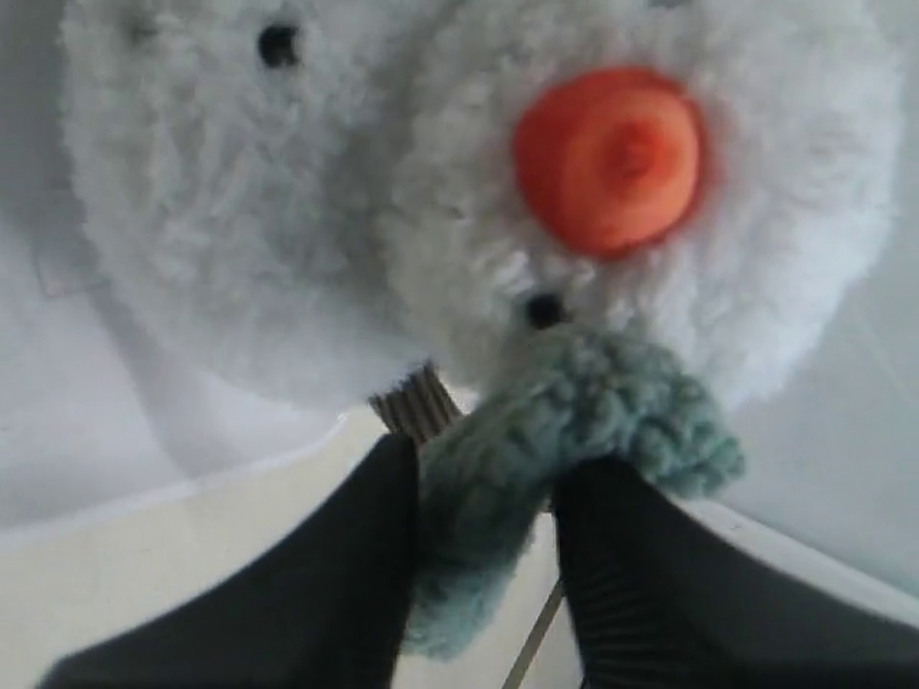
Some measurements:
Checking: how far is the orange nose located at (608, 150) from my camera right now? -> 9.8 cm
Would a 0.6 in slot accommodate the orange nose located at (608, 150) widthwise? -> no
